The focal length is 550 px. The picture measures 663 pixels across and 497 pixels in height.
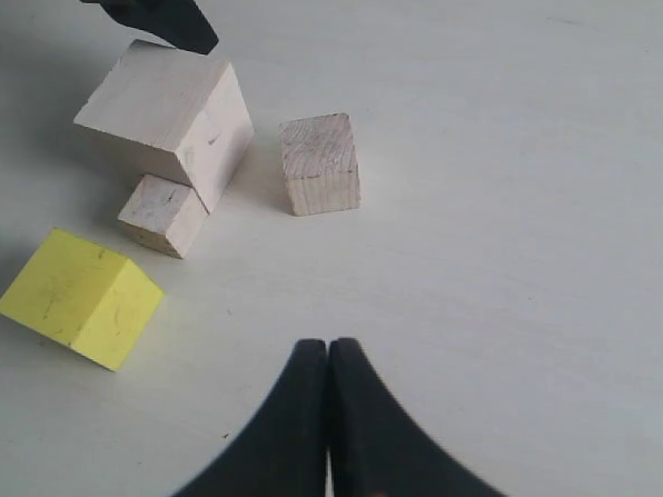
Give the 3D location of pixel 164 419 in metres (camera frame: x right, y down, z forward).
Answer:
(-0.105, 0.107, 0.348)

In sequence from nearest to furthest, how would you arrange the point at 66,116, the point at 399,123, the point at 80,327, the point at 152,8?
1. the point at 80,327
2. the point at 152,8
3. the point at 399,123
4. the point at 66,116

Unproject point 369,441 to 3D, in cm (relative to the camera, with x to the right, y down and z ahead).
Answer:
(0.5, 2.7, 7.9)

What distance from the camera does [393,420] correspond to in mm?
85

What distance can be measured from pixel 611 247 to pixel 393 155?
16.2 centimetres

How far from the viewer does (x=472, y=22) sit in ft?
1.545

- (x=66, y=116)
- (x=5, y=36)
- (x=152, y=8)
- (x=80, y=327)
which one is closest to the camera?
(x=80, y=327)

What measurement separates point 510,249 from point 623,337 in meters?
0.084

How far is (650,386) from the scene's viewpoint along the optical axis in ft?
1.081

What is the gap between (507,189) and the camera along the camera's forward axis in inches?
15.59

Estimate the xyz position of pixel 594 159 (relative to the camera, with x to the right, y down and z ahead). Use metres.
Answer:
(0.189, -0.064, 0.400)

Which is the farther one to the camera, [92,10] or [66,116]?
[92,10]

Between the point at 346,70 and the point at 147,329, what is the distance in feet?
0.863

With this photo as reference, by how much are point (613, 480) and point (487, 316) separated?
4.31 inches

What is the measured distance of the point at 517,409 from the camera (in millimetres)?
331

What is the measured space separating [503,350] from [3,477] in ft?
1.046

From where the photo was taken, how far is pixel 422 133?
0.425 metres

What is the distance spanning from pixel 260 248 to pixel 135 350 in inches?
4.28

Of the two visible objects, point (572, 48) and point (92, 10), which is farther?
point (92, 10)

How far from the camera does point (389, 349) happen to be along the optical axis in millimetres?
354

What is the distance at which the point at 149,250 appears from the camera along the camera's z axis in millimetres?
403

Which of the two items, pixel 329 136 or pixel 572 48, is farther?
pixel 572 48

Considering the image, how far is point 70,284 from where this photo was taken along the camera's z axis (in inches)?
12.91
